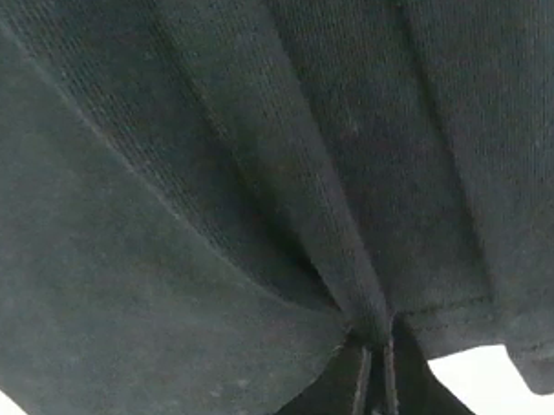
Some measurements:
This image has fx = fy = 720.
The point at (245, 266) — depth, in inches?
around 5.0 in
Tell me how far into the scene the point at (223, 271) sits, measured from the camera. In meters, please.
around 0.150 m
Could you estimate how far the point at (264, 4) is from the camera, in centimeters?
around 11.5 cm
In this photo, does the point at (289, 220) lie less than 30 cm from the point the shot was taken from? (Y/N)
Y
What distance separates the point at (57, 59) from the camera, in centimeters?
around 10.8 cm
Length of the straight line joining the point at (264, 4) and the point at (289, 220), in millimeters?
around 37 mm
